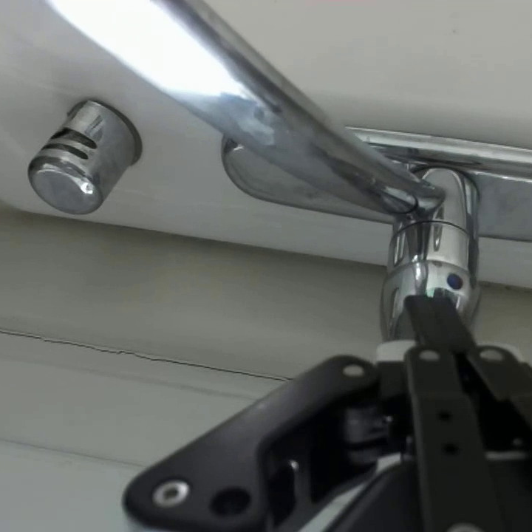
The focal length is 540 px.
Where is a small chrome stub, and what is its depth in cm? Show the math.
Pixel: (84, 159)
Edge pixels: (49, 205), (121, 113)
Apparent span = √((121 − 49)² + (205 − 113)²) = 117 px
Physical span ≈ 6.8 cm
Distance = focal length × physical span / apparent span = 540 × 6.8 / 117 = 31.4 cm
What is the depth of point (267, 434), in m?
0.099
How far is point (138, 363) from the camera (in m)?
0.364
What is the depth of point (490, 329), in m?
0.375
